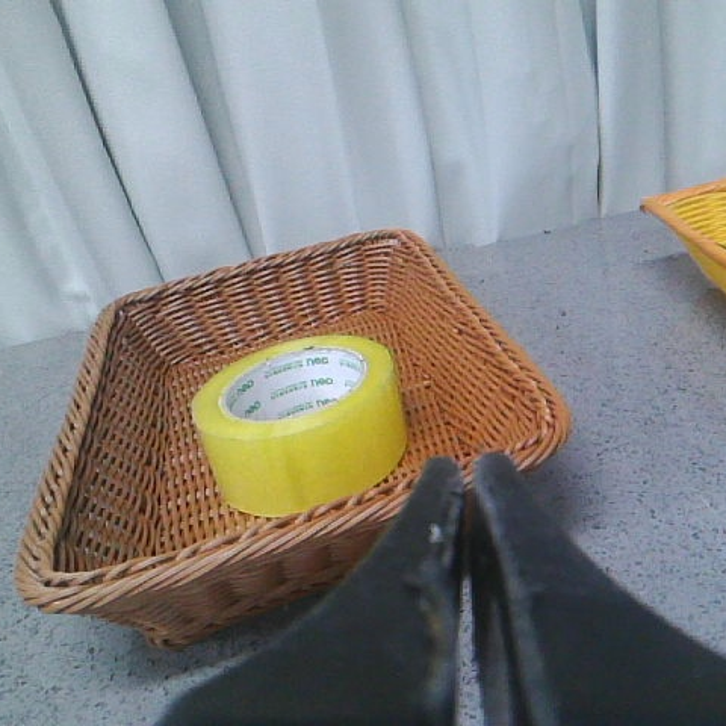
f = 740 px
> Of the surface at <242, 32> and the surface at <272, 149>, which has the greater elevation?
The surface at <242, 32> is higher.
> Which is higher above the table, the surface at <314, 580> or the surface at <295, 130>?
The surface at <295, 130> is higher.
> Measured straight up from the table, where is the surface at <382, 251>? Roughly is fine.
It's 2 inches up.
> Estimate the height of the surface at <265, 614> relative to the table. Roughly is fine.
Its height is 0 inches.
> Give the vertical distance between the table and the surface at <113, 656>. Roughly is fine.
It's 0 inches up.
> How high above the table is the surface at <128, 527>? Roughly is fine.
Its height is 1 inch.
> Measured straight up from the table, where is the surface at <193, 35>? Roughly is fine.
It's 9 inches up.
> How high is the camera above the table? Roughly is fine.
The camera is at 10 inches.
